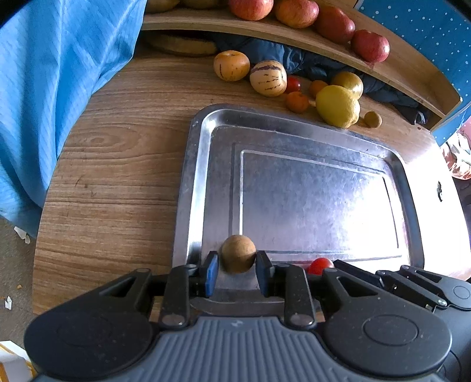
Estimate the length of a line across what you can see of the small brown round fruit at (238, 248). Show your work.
True size ≈ 2.6 cm
Endpoints: (237, 273), (239, 234)
Size in pixels = sqrt((239 - 237)^2 + (273 - 234)^2) = 39 px
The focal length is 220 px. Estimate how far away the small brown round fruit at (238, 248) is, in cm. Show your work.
Depth = focal length * true size / size in pixels = 220 * 2.6 / 39 = 14.7 cm
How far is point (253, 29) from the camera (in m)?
0.220
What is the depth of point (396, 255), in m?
0.207
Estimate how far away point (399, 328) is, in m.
0.044
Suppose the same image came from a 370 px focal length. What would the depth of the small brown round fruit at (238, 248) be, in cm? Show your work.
Depth = focal length * true size / size in pixels = 370 * 2.6 / 39 = 24.7 cm
